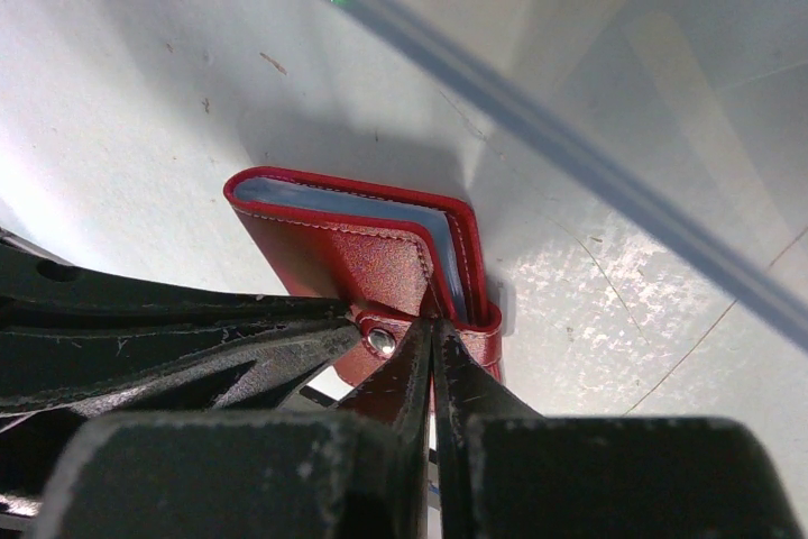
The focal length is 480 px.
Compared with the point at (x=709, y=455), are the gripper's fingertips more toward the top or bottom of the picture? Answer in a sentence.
The gripper's fingertips are closer to the top edge than the point at (x=709, y=455).
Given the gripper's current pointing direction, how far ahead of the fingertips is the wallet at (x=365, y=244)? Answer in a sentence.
Projected onto the approach axis, the distance from the fingertips to the wallet at (x=365, y=244) comes to 0.010 meters.
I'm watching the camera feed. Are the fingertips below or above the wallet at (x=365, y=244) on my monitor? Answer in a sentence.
The fingertips appear below the wallet at (x=365, y=244) in the frame.
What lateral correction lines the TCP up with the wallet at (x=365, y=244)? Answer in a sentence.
Lining my fingers up with the wallet at (x=365, y=244) takes a sideways move of 0.019 meters to the left.
